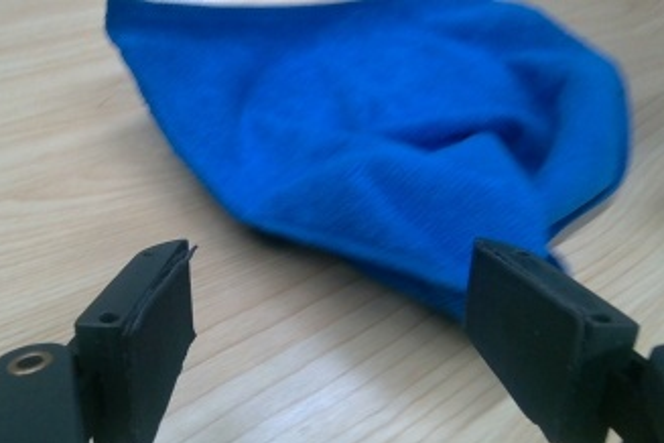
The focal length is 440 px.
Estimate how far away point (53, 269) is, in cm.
17.4
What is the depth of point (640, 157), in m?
0.245
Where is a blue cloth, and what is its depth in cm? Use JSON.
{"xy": [394, 127], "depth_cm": 23.6}
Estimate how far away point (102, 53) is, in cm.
27.5
